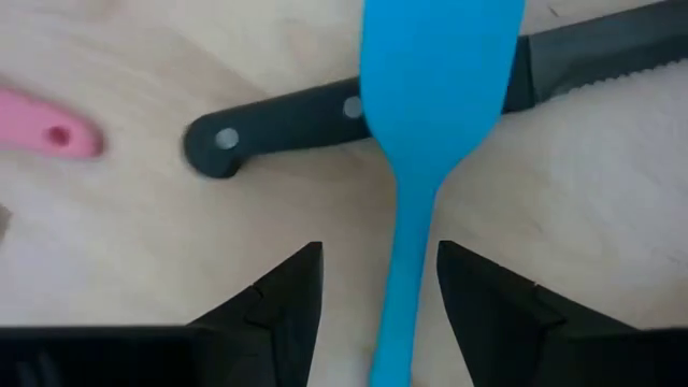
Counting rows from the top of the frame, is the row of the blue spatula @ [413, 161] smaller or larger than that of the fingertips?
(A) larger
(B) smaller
B
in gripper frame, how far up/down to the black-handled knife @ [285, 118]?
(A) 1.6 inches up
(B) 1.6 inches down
A
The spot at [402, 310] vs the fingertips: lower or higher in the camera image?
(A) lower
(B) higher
A
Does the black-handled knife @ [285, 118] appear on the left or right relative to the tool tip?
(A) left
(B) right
A
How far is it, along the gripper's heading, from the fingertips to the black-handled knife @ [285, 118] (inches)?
0.6 inches.
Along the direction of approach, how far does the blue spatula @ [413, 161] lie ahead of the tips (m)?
0.007 meters.
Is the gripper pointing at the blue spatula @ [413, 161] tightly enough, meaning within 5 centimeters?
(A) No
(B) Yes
B
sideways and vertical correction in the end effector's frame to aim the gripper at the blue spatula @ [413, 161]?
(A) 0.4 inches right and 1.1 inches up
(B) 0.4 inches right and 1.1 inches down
A
